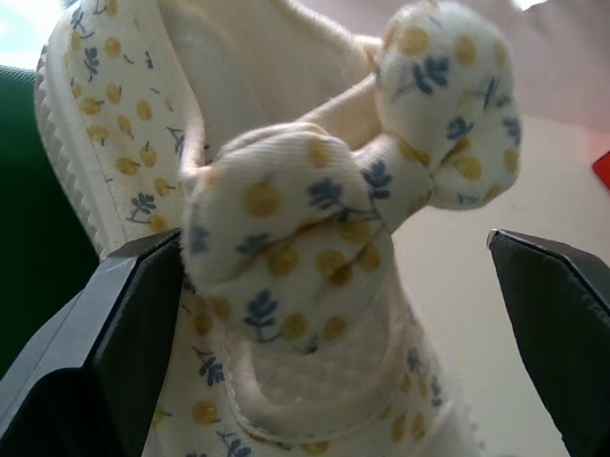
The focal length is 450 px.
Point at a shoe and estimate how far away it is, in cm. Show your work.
Pixel: (204, 101)
Opposite edges: (85, 224), (495, 197)
Size in pixels = √((495 - 85)² + (224 - 197)²) = 411 px
True size ≈ 9.3 cm
Distance from the camera = focal length · true size / size in pixels = 450 · 9.3 / 411 = 10.2 cm
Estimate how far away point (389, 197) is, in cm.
7.6
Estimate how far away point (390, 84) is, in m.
0.07
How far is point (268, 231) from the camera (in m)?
0.07
